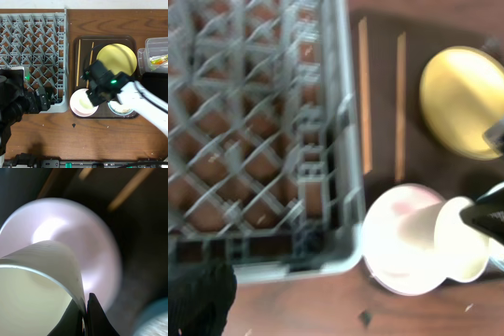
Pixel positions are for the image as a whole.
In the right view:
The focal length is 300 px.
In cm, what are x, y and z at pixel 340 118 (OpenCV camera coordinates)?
(0.5, -5.1, 31.8)

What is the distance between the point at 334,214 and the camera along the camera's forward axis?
331 mm

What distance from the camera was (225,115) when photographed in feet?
1.189

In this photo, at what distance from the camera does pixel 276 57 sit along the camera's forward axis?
1.288 ft

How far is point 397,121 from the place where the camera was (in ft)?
1.399

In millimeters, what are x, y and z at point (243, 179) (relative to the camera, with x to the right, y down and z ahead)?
(-100, 13, 347)

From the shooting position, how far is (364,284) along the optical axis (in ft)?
1.180

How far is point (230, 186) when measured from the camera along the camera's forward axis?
1.125ft

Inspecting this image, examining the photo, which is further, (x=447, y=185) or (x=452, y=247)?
(x=447, y=185)

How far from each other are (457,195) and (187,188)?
34.1cm

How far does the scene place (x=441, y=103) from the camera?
0.454 m

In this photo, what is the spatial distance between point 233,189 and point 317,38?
8.87 inches

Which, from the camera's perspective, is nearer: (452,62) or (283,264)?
(283,264)

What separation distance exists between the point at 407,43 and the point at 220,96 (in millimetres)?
290

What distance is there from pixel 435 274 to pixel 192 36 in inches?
15.62

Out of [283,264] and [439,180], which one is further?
[439,180]

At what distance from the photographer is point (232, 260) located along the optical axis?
0.320 meters
